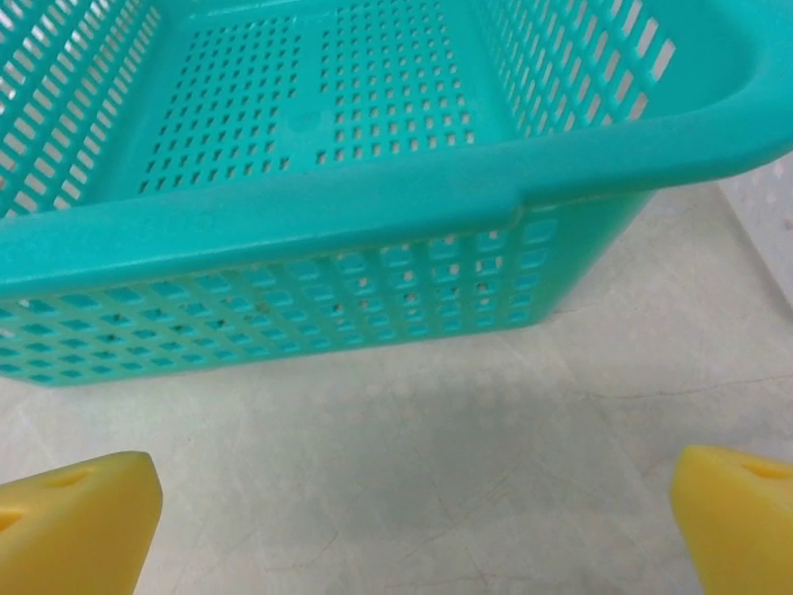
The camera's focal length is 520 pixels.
After mirroring the image top-to-bottom, is the teal basket seen at [256, 163] on the right or left side? -> left
If the arm reached for the image centre instead of the white basket seen at [780, 201], which way would it be off from the white basket seen at [780, 201], left or right? -> left
